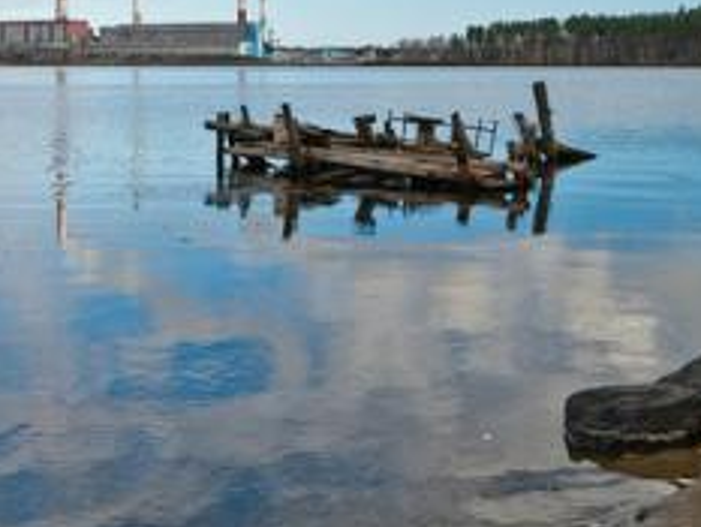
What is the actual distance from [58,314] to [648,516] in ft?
26.9

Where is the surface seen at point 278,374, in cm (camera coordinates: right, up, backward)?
(-69, -105, -1274)

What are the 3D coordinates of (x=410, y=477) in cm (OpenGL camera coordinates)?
(42, -152, -976)

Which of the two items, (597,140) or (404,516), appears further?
(597,140)

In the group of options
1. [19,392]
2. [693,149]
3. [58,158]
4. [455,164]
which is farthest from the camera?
[693,149]

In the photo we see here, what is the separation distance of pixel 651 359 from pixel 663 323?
6.81 ft

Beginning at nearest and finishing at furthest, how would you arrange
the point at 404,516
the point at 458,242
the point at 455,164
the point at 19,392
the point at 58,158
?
1. the point at 404,516
2. the point at 19,392
3. the point at 458,242
4. the point at 455,164
5. the point at 58,158

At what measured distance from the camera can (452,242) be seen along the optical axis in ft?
78.6

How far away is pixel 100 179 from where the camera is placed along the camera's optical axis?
1289 inches

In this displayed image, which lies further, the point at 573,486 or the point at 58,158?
the point at 58,158

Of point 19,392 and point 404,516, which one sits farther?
point 19,392

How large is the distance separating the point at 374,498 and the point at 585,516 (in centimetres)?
139

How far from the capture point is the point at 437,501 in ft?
30.4

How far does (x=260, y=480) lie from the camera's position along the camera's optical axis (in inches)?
374

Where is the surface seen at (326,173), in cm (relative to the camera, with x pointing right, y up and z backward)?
(-65, 240, -3560)

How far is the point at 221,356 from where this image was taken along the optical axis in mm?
13431

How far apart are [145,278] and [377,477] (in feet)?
29.7

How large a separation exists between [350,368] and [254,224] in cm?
1261

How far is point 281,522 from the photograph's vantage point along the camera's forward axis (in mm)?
8692

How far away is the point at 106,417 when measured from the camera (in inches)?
434

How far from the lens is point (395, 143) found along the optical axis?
119 ft

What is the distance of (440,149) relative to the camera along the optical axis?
117ft

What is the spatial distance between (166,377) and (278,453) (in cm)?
255
